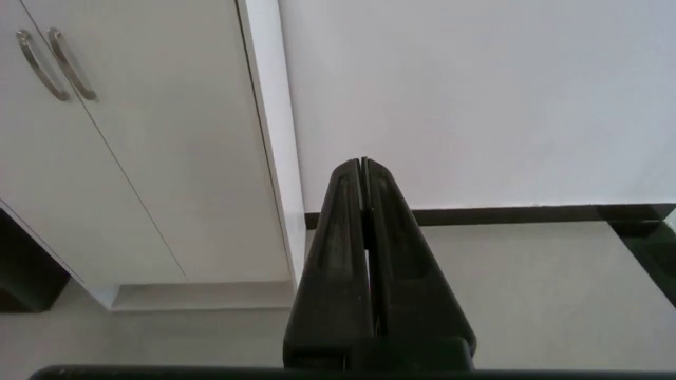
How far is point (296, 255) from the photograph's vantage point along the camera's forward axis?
1021 mm

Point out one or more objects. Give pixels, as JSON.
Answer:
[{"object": "handles", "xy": [64, 61]}]
